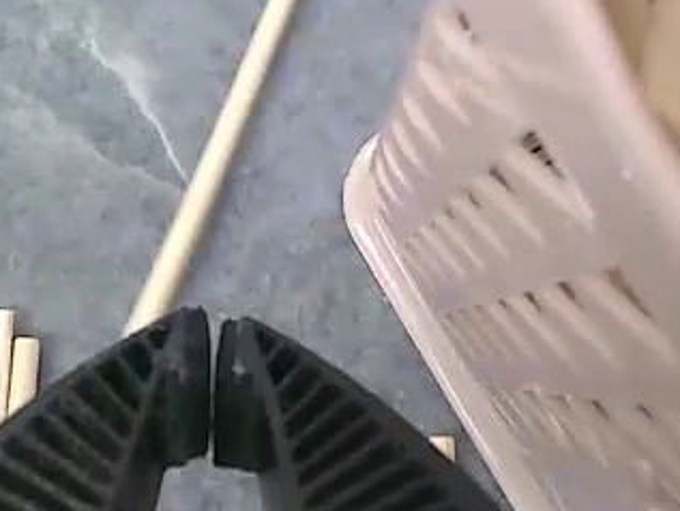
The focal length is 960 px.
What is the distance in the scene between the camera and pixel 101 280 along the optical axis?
222mm

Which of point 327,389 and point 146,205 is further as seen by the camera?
point 146,205

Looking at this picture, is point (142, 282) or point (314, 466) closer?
point (314, 466)

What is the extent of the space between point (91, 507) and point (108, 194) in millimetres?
138

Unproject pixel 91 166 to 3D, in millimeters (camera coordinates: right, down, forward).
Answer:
(-59, -21, 226)

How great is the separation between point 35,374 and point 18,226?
0.034 m

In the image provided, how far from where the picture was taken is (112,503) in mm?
97

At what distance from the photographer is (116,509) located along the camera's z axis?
0.323 ft

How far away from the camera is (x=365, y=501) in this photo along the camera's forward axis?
100 millimetres

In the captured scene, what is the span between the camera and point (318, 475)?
4.12 inches

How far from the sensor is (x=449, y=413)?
22.3cm

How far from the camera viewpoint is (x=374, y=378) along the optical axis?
224 millimetres

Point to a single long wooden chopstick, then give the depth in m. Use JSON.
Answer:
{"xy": [256, 46], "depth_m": 0.233}

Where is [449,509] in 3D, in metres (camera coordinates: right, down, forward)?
(0.011, 0.025, 0.097)

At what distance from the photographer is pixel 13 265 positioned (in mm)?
221

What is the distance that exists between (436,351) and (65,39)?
116 millimetres

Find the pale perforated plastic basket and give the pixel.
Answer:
(545, 230)

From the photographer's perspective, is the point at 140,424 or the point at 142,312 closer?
the point at 140,424

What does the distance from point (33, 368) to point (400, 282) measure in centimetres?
8.6
